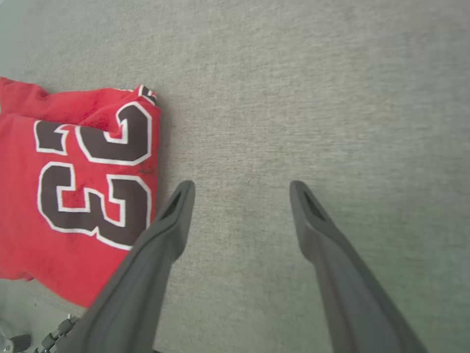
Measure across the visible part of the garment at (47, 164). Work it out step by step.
True size ~ 15.5 cm
Opposite edges: (41, 282), (51, 94)
Apparent size = sqrt((51 - 41)**2 + (282 - 94)**2) = 188 px
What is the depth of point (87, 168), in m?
0.139
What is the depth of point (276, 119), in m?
0.134
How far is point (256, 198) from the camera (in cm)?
13.3
